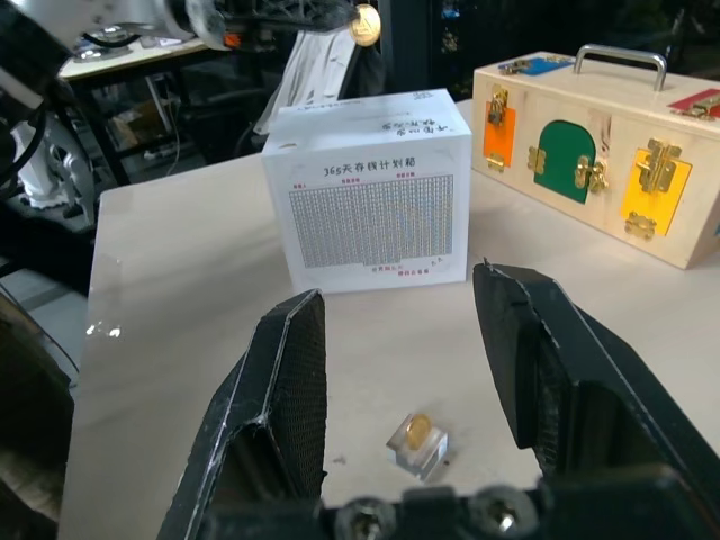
1. What's the z-distance of the spot at (306, 331) from the camera in mm? No need to be exact. Don't use digits.
eighty-five millimetres
2. Quick one: depth of the spot at (208, 441) in mm? No need to be exact. Don't use digits.
sixty-one millimetres
3. I want to know how far the spot at (533, 357) is from the camera. Report lengths in mm. No need to be exact. Don't use digits.
seventy millimetres
4. How far are the spot at (306, 331) and the spot at (248, 425) from each other in mm? No need to be exact. Don't use digits.
twenty-six millimetres
5. What is the depth value of the spot at (413, 99) in mm? No need to be exact. Don't use digits.
four hundred fifteen millimetres
6. Distance between the spot at (413, 99) and the spot at (297, 91) please
Report lengths in mm. No need to be exact. Don't use digits.
one thousand one hundred millimetres
7. I want to know how far the spot at (248, 425) is from the camera. Report lengths in mm. No need to be exact. Don't use digits.
sixty-two millimetres
8. So how far is the spot at (208, 441) from the spot at (533, 357) in mm? No need to be exact. Don't use digits.
fifty millimetres
